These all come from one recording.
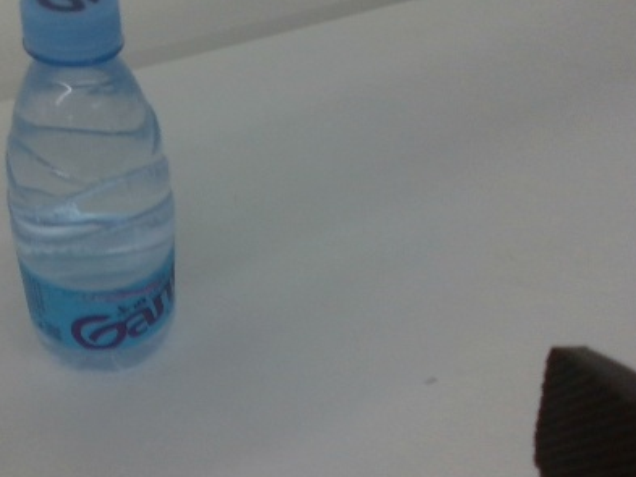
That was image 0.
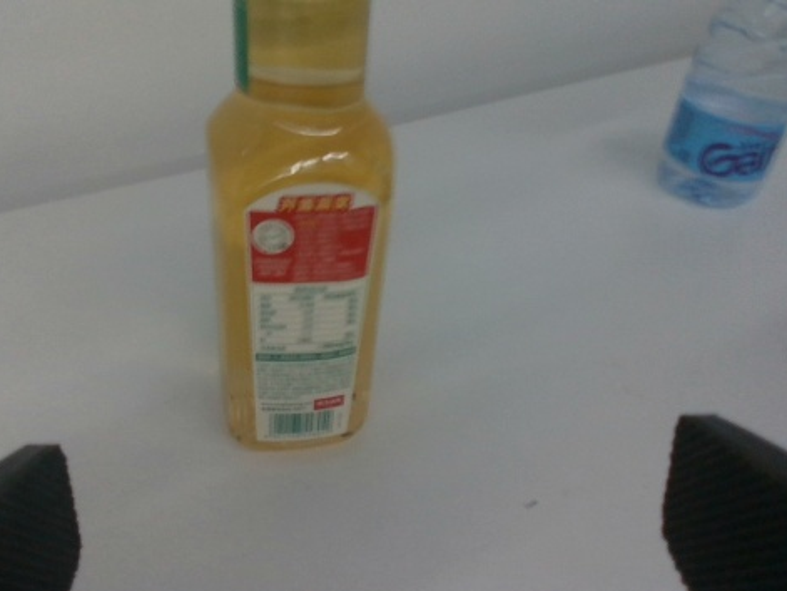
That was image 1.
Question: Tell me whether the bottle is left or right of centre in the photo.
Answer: Right.

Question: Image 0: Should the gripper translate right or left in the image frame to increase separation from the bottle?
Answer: Right.

